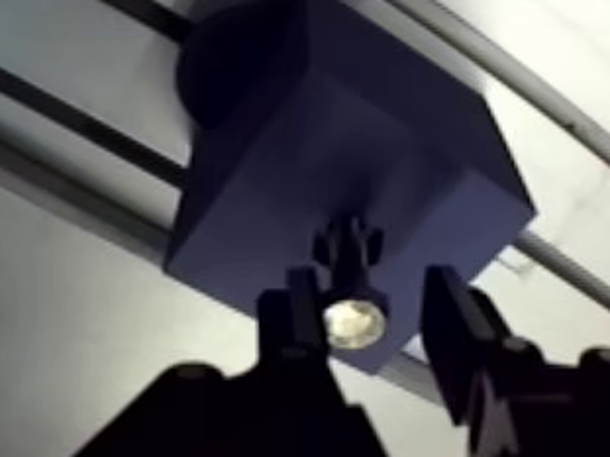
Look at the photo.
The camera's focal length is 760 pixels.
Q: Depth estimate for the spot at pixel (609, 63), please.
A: The depth at the spot at pixel (609, 63) is 24.4cm.
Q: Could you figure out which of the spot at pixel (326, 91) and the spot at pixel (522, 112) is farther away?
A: Between the spot at pixel (326, 91) and the spot at pixel (522, 112), the one lying at greater depth is the spot at pixel (522, 112).
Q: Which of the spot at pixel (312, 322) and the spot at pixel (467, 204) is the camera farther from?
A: In this photo, of the spot at pixel (312, 322) and the spot at pixel (467, 204), the more distant one is the spot at pixel (467, 204).
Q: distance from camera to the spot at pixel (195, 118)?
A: The distance between the lens and the spot at pixel (195, 118) is 24.7cm.
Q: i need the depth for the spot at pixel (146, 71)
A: From the lens, the spot at pixel (146, 71) is about 24.6cm away.
